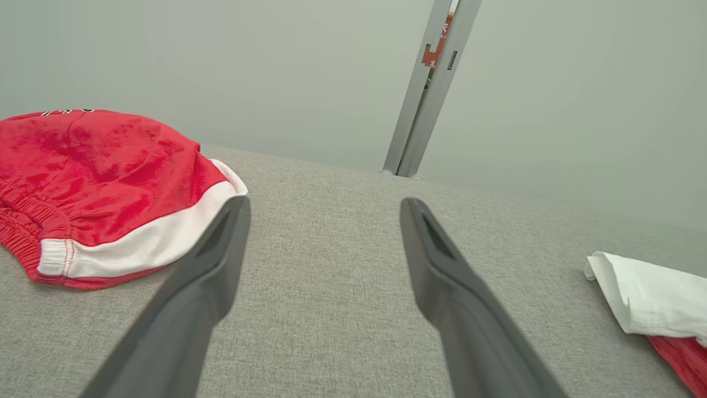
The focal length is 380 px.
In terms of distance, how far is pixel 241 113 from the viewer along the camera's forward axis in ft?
2.336

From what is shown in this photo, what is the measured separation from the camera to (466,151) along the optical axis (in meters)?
0.807

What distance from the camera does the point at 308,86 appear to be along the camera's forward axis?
70.1 centimetres

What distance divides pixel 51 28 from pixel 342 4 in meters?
0.519

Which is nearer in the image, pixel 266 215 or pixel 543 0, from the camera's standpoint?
pixel 266 215

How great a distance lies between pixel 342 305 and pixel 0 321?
0.675ft

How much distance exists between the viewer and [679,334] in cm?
28.7

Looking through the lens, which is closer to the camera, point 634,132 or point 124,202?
point 124,202

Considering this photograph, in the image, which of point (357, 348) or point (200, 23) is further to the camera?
point (200, 23)

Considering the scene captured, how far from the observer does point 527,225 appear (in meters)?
0.446

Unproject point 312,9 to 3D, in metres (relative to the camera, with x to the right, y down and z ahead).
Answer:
(-0.071, -0.327, 0.634)

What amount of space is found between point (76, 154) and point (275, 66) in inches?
17.39

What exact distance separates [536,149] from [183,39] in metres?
0.731

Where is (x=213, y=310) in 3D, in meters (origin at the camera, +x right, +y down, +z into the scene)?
(-0.030, 0.024, 0.078)

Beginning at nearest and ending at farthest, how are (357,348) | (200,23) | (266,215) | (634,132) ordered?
1. (357,348)
2. (266,215)
3. (200,23)
4. (634,132)

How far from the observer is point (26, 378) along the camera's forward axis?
6.69 inches

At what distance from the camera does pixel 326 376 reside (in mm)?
216

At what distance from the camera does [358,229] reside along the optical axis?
0.344 metres

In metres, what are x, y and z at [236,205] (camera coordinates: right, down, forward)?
(-0.031, 0.002, 0.096)

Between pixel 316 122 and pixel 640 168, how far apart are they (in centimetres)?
71.5

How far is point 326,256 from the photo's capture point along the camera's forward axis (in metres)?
0.300

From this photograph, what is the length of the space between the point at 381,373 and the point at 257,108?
1.949ft

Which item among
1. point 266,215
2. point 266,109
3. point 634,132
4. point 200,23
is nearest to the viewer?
point 266,215
